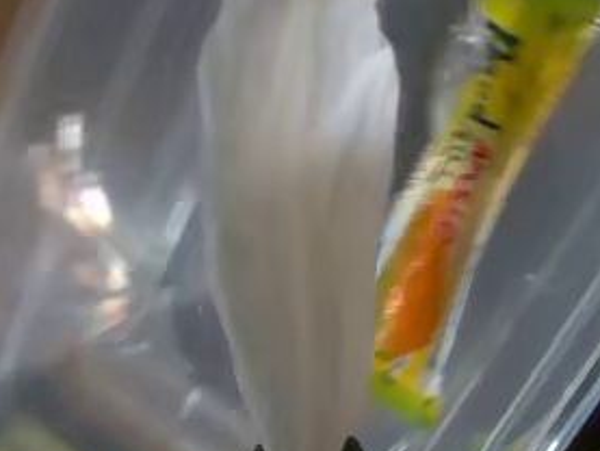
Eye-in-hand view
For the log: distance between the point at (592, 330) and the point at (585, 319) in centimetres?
0.4 cm.
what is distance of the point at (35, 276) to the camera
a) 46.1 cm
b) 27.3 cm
b
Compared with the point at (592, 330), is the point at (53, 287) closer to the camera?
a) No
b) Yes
a
